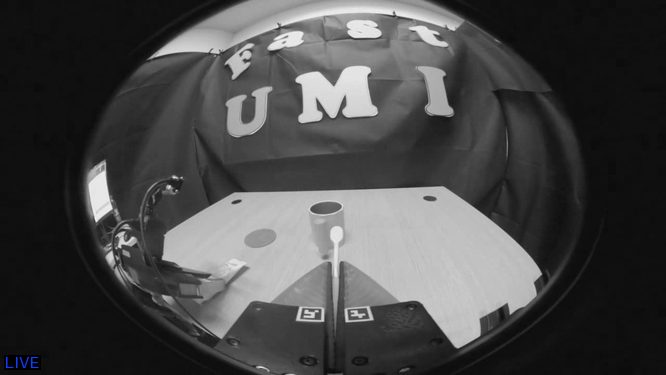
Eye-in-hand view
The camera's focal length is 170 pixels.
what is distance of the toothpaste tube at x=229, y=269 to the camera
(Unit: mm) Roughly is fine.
roughly 245mm
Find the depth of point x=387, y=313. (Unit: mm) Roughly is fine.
roughly 61mm
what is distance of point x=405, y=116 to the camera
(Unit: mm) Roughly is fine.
roughly 574mm
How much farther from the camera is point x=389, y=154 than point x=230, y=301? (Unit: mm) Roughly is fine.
roughly 462mm
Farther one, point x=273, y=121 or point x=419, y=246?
point x=273, y=121
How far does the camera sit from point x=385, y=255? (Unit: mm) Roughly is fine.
roughly 307mm
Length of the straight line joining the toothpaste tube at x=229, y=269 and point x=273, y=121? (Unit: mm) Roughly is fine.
roughly 721mm
